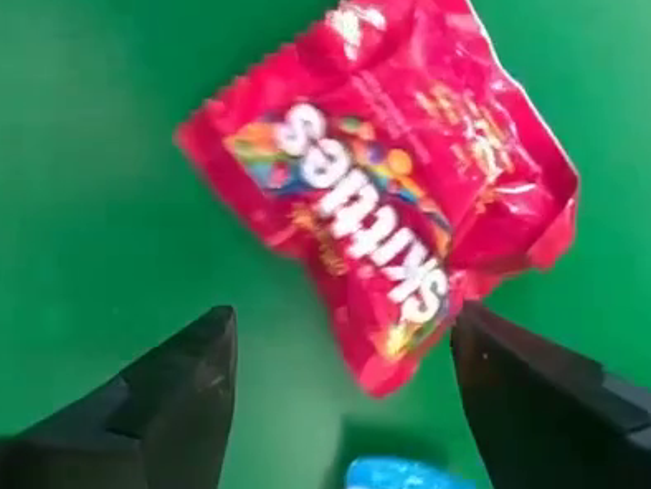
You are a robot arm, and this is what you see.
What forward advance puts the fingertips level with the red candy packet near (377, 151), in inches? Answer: I'd say 0.7 in.
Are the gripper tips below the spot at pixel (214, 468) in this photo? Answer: No.
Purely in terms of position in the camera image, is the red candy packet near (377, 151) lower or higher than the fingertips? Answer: The red candy packet near (377, 151) is higher in the camera image.
